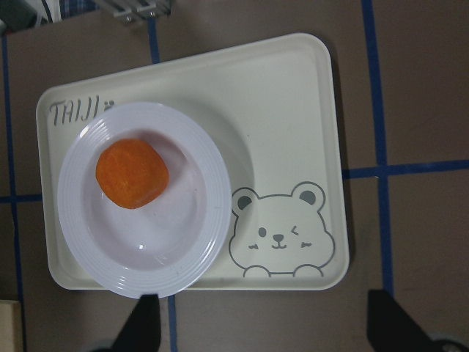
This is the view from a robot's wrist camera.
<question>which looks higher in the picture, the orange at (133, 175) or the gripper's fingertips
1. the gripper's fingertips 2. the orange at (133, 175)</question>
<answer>2</answer>
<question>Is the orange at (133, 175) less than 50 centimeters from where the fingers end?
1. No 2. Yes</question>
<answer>2</answer>
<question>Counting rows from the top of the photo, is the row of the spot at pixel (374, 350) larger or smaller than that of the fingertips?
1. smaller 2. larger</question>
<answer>2</answer>
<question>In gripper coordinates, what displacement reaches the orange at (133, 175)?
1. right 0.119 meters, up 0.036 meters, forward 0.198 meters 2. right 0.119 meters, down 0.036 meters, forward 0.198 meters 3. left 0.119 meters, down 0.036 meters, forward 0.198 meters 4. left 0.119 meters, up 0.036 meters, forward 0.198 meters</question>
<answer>4</answer>
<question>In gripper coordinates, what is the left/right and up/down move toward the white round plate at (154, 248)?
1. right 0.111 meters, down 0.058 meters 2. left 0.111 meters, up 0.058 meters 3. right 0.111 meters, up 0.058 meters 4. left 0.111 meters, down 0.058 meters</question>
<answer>4</answer>
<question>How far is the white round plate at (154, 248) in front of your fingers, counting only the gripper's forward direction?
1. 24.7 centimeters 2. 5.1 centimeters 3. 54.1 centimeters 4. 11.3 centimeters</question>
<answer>1</answer>
